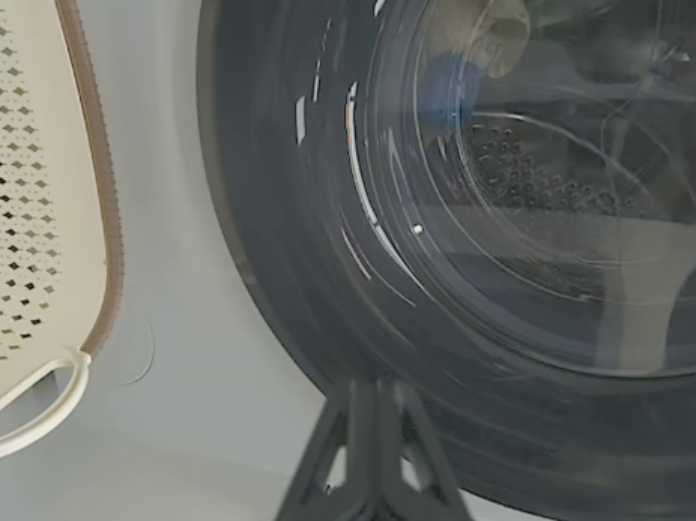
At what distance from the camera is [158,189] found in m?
0.492

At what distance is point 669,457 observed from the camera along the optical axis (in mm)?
434

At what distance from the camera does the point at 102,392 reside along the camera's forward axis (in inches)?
22.29

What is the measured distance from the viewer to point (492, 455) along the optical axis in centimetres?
46.2

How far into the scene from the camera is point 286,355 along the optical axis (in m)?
0.511

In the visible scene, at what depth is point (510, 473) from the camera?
0.461 meters

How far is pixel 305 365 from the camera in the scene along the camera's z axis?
47.5 cm
